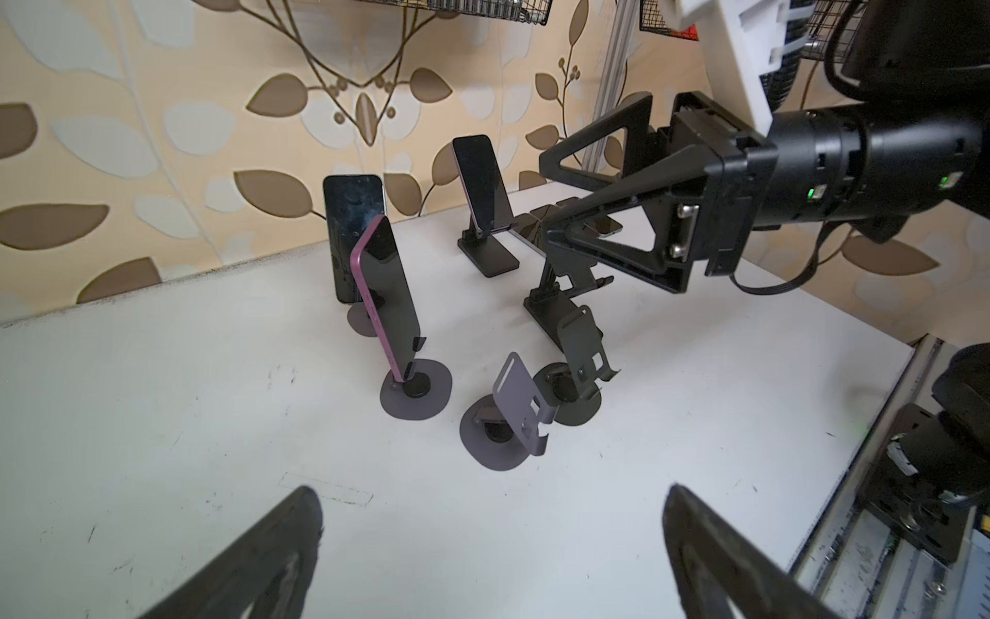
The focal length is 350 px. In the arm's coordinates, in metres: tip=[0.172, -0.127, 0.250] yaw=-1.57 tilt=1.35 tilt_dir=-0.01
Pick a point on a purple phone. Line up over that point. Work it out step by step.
Purple phone: pixel (376, 265)
Going straight down, the gripper lands: below the image
Gap right in the image ≈ -0.091 m
Gap up in the image ≈ 0.205 m
Image right, in the arm's axes = (cos(yaw), sin(yaw)) = (cos(-1.57), sin(-1.57)) = (0.001, -1.000)
Image up, in the arm's axes = (-sin(yaw), cos(yaw)) = (1.000, 0.001)
Move = gap right × image right + gap up × image up = -0.091 × (0.001, -1.000) + 0.205 × (1.000, 0.001) = (0.205, 0.091) m
Goal = tip + move = (0.172, -0.127) + (0.205, 0.091) = (0.377, -0.036) m
Length of the move = √(0.205² + 0.091²) = 0.224 m
Lined up before the move (within 0.02 m)? 0.224 ≥ 0.02, so no
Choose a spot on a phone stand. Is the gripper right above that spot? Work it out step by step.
Phone stand: pixel (579, 390)
Going straight down, the gripper lands: below the image
Gap right in the image ≈ 0.107 m
Gap up in the image ≈ 0.189 m
Image right, in the arm's axes = (cos(yaw), sin(yaw)) = (cos(-1.57), sin(-1.57)) = (0.001, -1.000)
Image up, in the arm's axes = (-sin(yaw), cos(yaw)) = (1.000, 0.001)
Move = gap right × image right + gap up × image up = 0.107 × (0.001, -1.000) + 0.189 × (1.000, 0.001) = (0.189, -0.107) m
Goal = tip + move = (0.172, -0.127) + (0.189, -0.107) = (0.361, -0.234) m
Length of the move = √(0.189² + (-0.107)²) = 0.217 m
Lined up (within 0.02 m)? 0.217 ≥ 0.02, so no
